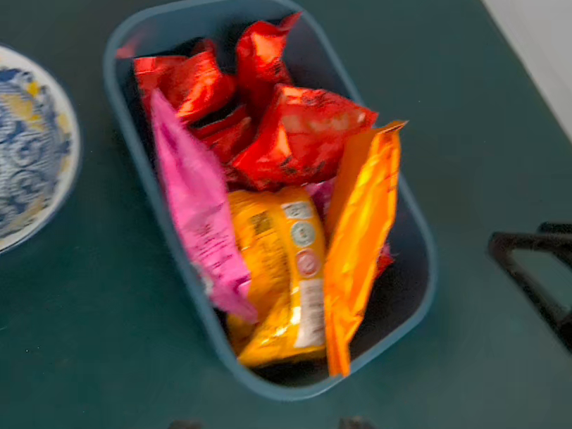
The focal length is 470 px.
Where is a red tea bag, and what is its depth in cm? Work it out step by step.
Location: (311, 120)
Opposite edges: (276, 188), (331, 93)
Apparent size = sqrt((331 - 276)^2 + (188 - 93)^2) = 110 px
Physical size: about 6.8 cm
Depth = focal length * physical size / apparent size = 470 * 6.8 / 110 = 29.1 cm
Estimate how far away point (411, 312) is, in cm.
29.8
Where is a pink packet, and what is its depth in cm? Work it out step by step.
Location: (189, 165)
Opposite edges: (175, 113), (227, 312)
Apparent size = sqrt((227 - 175)^2 + (312 - 113)^2) = 206 px
Physical size: about 11.1 cm
Depth = focal length * physical size / apparent size = 470 * 11.1 / 206 = 25.3 cm
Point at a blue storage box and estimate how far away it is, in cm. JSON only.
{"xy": [217, 17], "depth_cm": 32.8}
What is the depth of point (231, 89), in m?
0.332
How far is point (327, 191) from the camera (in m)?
0.300
